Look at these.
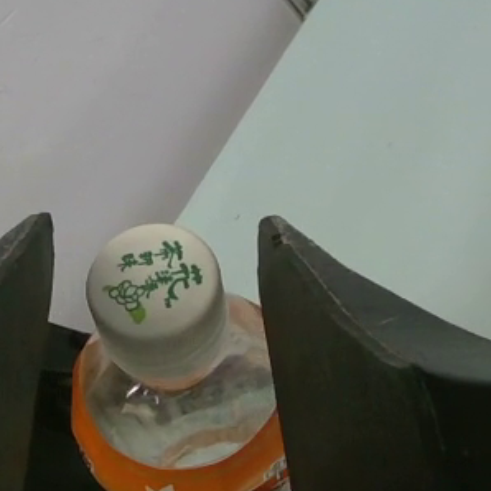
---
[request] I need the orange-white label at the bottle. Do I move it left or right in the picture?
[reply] left
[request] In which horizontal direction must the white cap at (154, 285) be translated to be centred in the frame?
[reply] right
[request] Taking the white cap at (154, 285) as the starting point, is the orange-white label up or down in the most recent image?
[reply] down
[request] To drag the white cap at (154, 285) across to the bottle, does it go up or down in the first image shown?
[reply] down
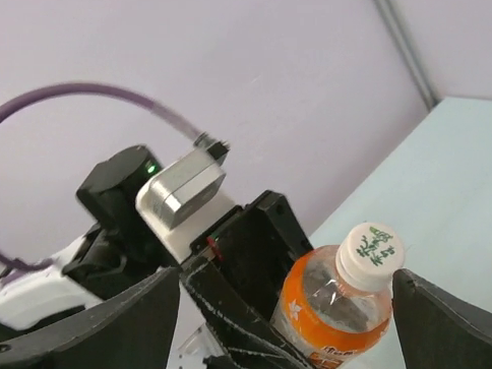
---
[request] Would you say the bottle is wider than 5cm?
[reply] Yes
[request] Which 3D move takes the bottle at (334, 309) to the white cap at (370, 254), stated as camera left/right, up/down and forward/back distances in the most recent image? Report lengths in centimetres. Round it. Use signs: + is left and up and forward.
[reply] [-1, +3, -2]
